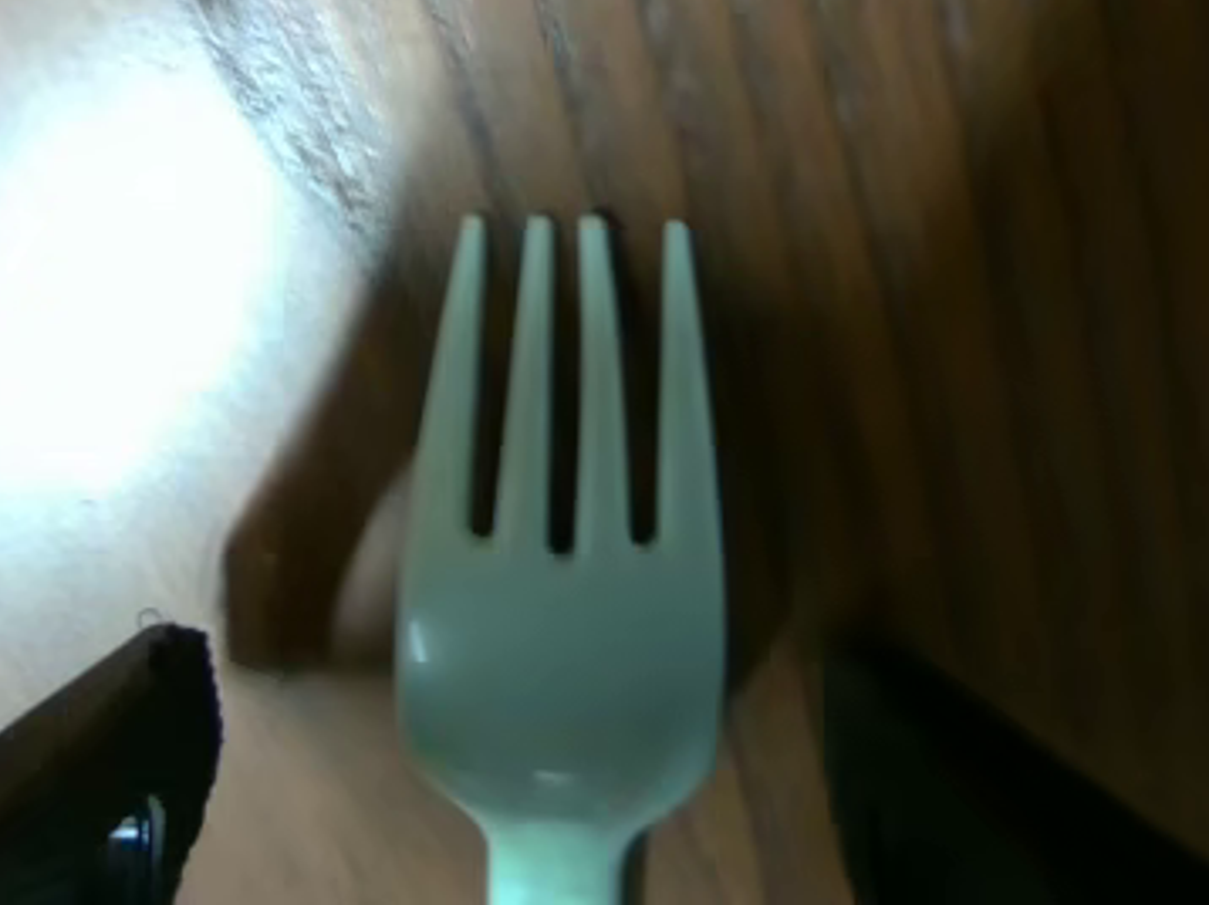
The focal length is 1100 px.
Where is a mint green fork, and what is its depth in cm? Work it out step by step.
Position in the image: (555, 646)
Opposite edges: (406, 560), (721, 560)
Size in the image = 721 - 406 = 315 px
Real size ~ 2.4 cm
Depth = focal length * real size / size in the image = 1100 * 2.4 / 315 = 8.4 cm
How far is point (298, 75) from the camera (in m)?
0.082
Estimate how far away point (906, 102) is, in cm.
7.9
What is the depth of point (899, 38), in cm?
7.7
